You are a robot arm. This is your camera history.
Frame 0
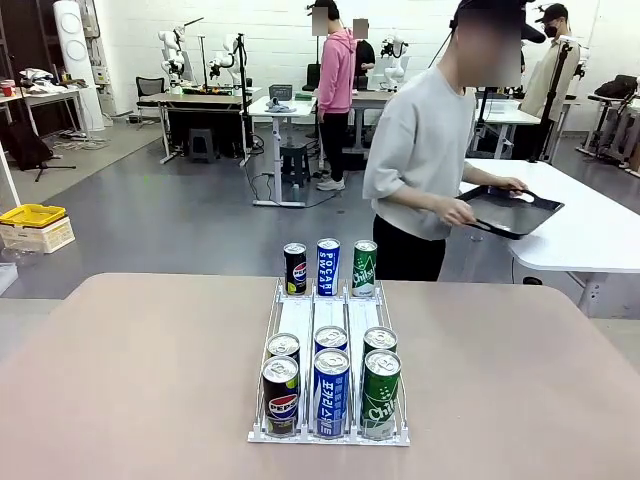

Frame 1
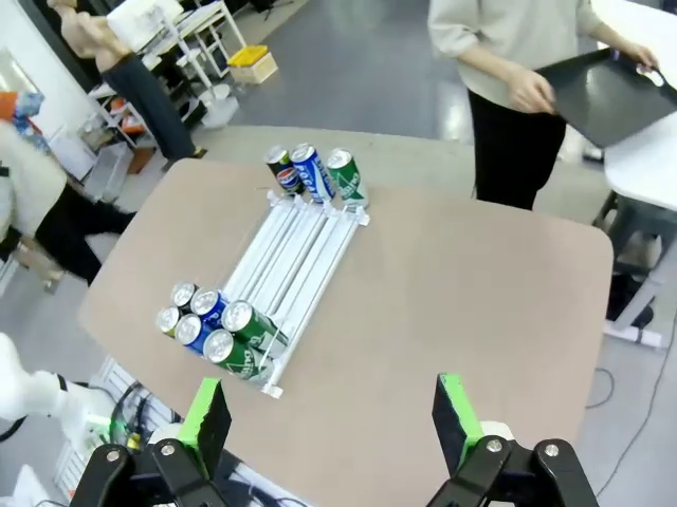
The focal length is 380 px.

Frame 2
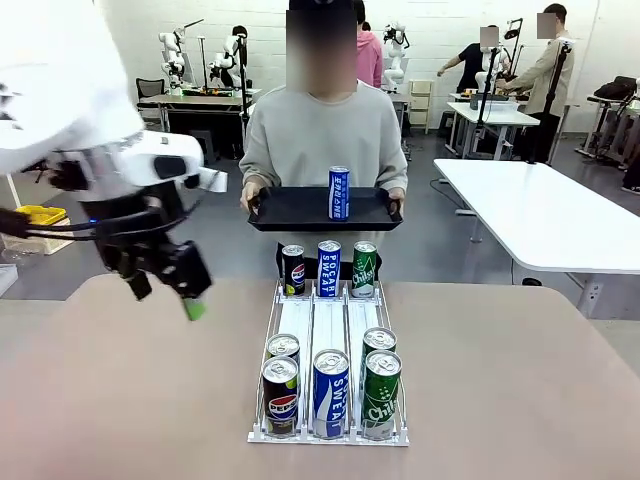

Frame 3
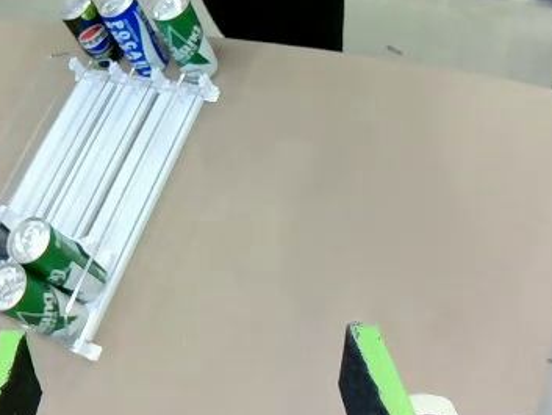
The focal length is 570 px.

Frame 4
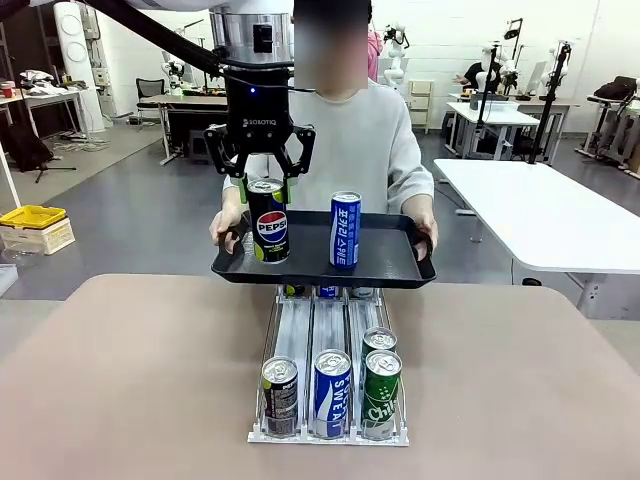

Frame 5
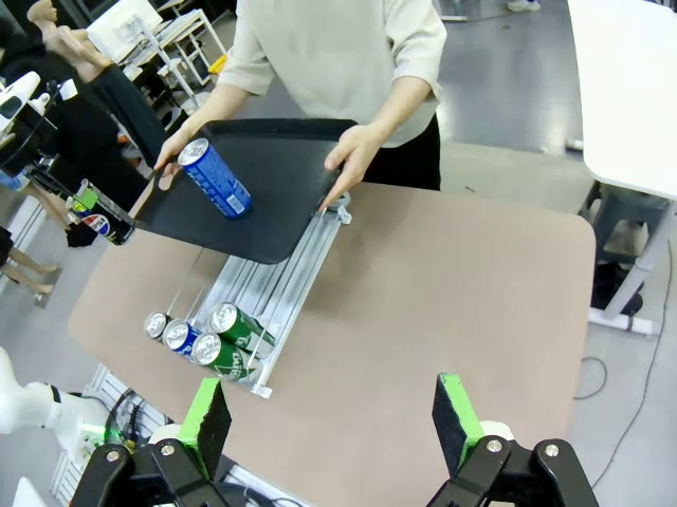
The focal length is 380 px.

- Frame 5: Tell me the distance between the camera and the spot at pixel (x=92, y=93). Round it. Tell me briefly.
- The spot at pixel (x=92, y=93) sits about 1.9m away.
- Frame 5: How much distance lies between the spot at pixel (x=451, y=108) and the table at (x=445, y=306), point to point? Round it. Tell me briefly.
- approx 1.9m
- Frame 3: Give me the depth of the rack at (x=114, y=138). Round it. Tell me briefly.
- Maybe 0.7m.
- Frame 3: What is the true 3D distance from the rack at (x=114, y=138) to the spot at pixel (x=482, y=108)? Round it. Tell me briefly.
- Estimated: 0.5m.
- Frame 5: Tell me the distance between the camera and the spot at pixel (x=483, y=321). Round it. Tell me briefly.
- Approximately 0.6m.
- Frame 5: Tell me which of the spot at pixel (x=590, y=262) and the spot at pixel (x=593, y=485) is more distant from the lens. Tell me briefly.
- The spot at pixel (x=593, y=485) is the more distant one.
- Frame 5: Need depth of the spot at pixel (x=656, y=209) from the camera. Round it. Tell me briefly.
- I'd estimate 1.0m.
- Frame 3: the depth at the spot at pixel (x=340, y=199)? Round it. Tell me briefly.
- About 0.6m.
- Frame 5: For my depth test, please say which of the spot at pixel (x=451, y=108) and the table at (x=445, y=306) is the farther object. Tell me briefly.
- Looks like the spot at pixel (x=451, y=108).
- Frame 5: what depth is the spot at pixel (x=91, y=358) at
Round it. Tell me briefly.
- 2.0m from the camera.
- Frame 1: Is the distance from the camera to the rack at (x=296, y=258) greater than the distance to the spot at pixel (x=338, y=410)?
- Yes.
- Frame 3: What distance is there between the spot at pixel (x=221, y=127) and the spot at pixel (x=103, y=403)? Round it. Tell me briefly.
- ~0.4m
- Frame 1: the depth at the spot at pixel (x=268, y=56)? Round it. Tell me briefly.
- It's 3.0m away.
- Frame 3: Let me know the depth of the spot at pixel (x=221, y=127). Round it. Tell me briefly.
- 0.7m, roughly.
